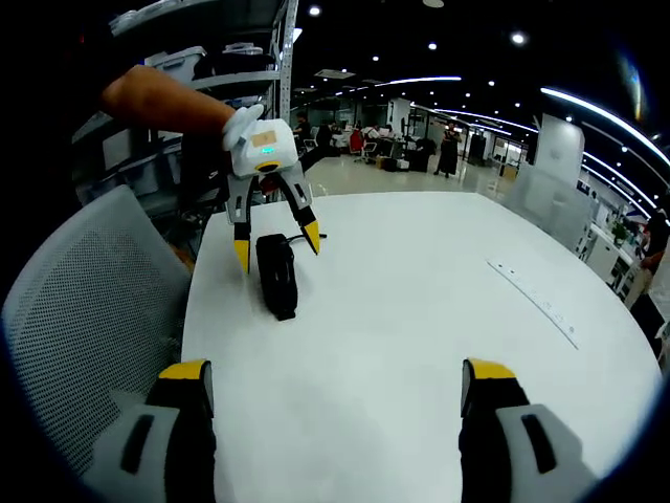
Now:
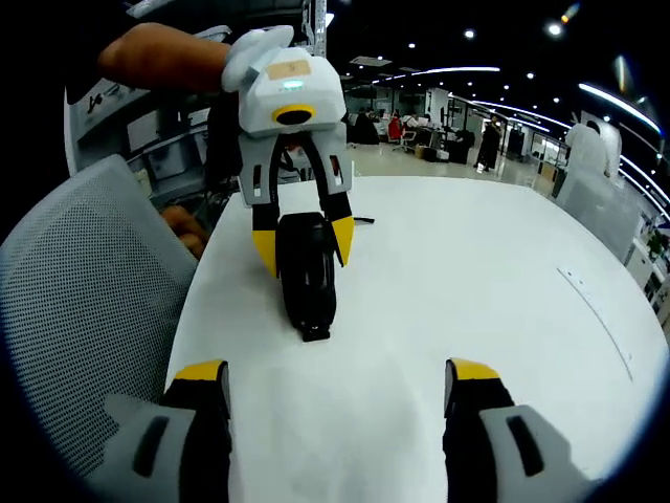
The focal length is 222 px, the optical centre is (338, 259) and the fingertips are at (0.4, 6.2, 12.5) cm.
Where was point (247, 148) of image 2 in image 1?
[233, 184]
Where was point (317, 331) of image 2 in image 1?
[286, 313]
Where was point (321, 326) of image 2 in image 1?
[289, 309]
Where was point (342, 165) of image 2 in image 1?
[304, 189]
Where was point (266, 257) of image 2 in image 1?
[244, 260]
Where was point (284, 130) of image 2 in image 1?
[261, 173]
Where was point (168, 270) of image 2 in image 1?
[167, 281]
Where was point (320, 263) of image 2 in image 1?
[285, 267]
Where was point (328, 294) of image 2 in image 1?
[292, 285]
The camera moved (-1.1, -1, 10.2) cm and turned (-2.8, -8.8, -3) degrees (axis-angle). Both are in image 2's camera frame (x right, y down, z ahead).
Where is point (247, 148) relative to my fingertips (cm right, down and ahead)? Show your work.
Match in image 1: (233, 184)
Lens distortion: too large to triangulate
Depth by eye ≈ 15.2 cm
Right of the camera ≈ -7.4 cm
Down from the camera ≈ -9.0 cm
Offset = (right, down, depth) - fingertips = (-7.4, -9.0, 15.2) - (0.4, 6.2, 12.5) = (-7.8, -15.2, 2.7) cm
Between the fingers? no
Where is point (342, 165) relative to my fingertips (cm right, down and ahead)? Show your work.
Match in image 1: (304, 189)
Lens distortion: too large to triangulate
Depth by eye ≈ 17.6 cm
Right of the camera ≈ 0.4 cm
Down from the camera ≈ -8.0 cm
Offset = (right, down, depth) - fingertips = (0.4, -8.0, 17.6) - (0.4, 6.2, 12.5) = (0.0, -14.2, 5.1) cm
Between the fingers? no
